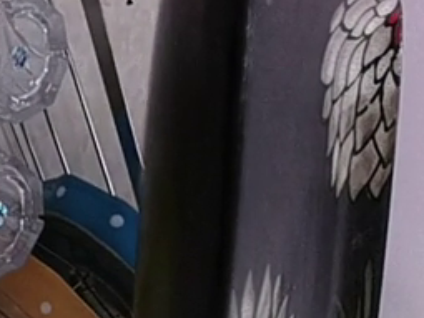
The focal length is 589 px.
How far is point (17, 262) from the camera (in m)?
0.31
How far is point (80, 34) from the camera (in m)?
0.50
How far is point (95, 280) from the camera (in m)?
0.35
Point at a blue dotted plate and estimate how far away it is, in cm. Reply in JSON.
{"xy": [90, 225], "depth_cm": 35.6}
